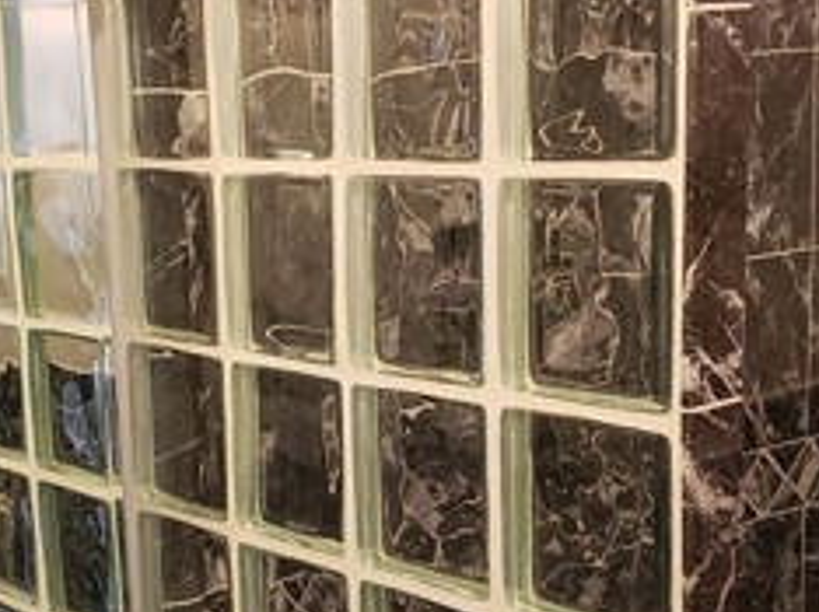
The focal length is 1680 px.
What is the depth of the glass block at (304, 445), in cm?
179.6
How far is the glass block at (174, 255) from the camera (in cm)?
189.3
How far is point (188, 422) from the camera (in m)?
1.90
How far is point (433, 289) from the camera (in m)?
1.53
